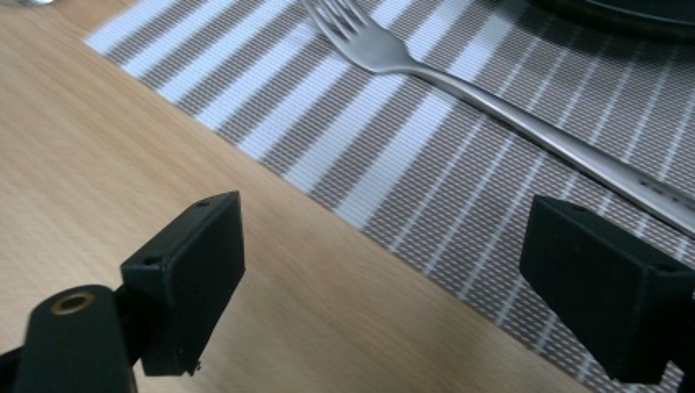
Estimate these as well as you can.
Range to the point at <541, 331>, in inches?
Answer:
4.2 in.
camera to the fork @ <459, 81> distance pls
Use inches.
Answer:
5.5 in.
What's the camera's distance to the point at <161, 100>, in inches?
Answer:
5.6 in.
